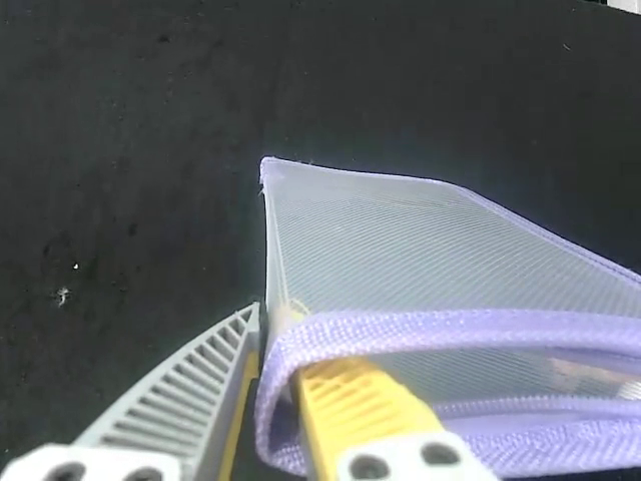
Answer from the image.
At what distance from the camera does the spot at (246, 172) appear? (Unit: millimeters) about 291 mm
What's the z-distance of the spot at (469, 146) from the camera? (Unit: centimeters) about 29.6 cm
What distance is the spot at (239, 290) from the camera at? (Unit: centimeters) about 27.4 cm
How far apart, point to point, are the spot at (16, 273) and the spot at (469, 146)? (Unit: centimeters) about 29.2 cm
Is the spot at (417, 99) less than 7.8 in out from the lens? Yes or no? no
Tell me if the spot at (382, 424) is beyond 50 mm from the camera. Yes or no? yes
